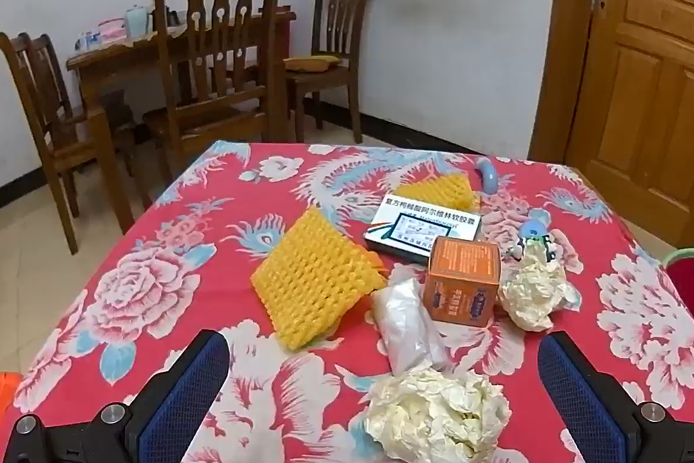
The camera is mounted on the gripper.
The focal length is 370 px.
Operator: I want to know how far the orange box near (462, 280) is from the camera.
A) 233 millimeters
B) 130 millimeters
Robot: A
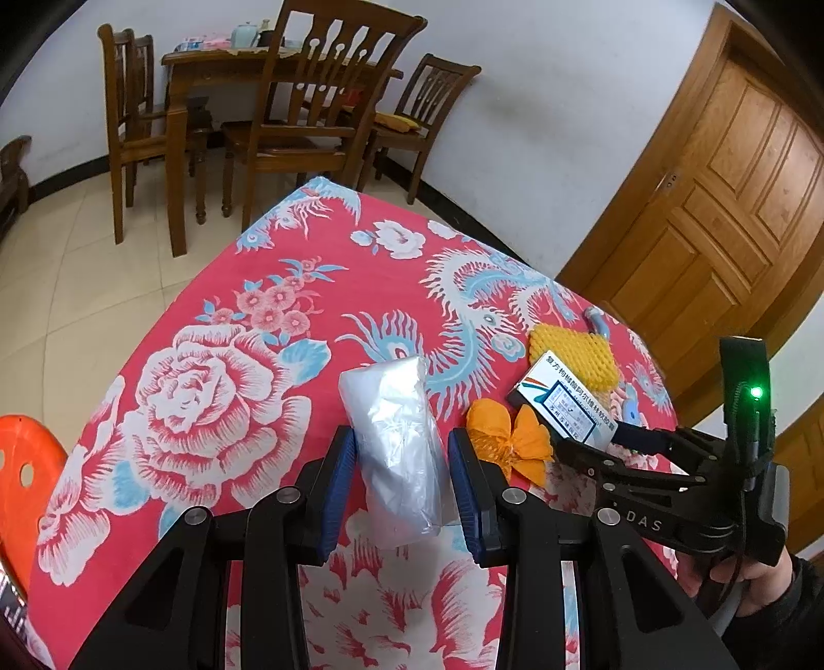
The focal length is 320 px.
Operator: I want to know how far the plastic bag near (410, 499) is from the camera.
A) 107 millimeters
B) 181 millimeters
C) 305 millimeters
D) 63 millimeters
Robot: A
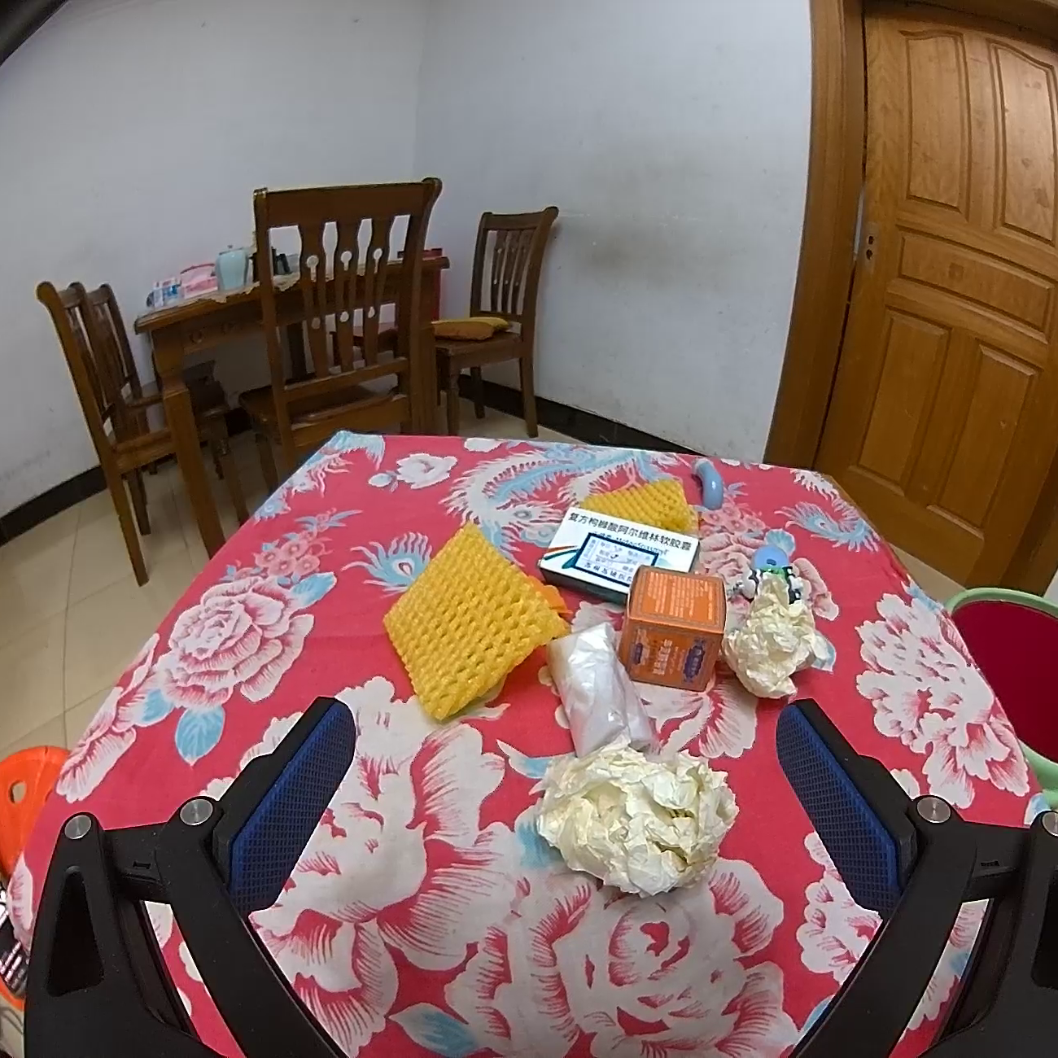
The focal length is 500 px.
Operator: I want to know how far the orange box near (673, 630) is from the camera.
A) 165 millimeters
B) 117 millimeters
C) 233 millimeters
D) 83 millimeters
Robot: C
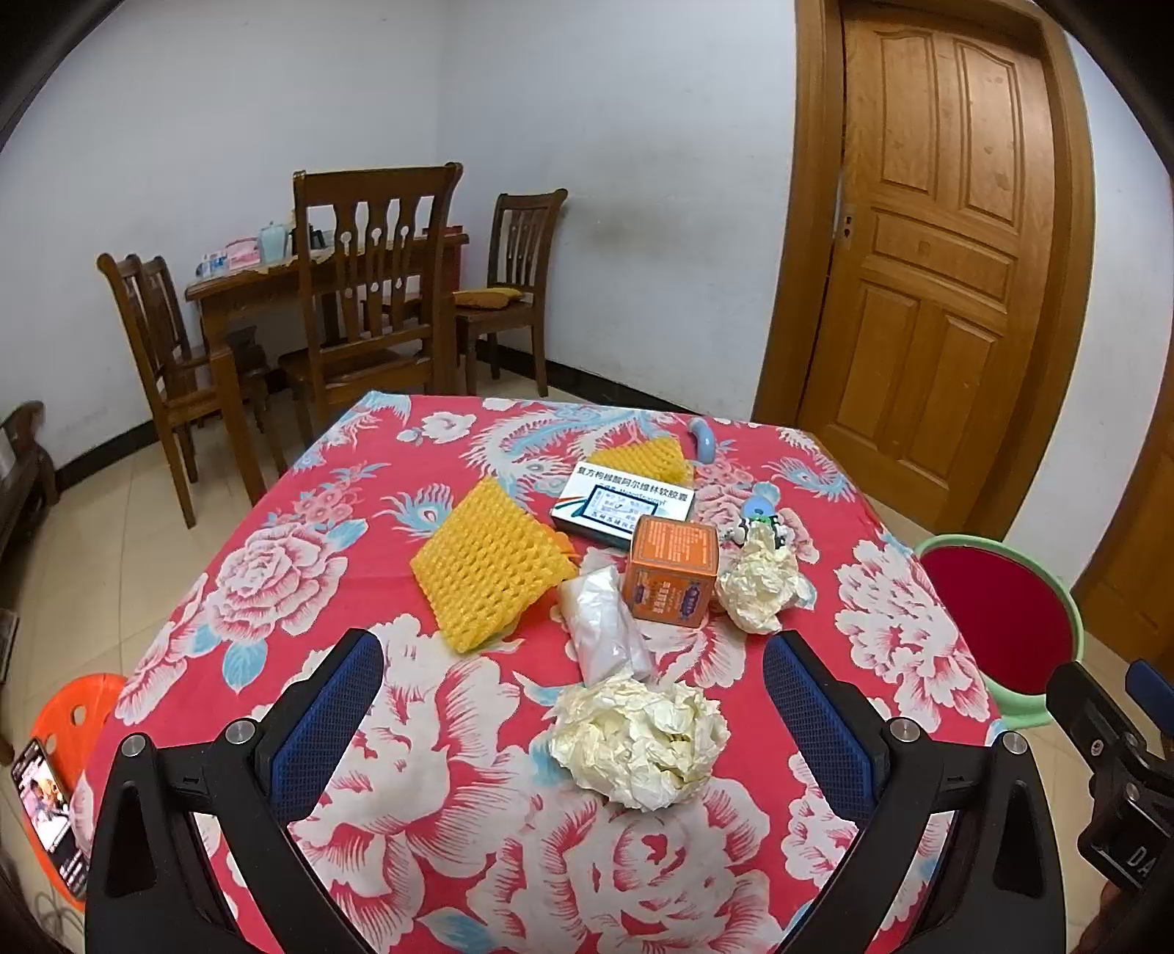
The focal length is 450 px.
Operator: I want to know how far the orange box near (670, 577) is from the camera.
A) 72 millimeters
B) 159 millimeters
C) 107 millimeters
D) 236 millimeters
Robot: D
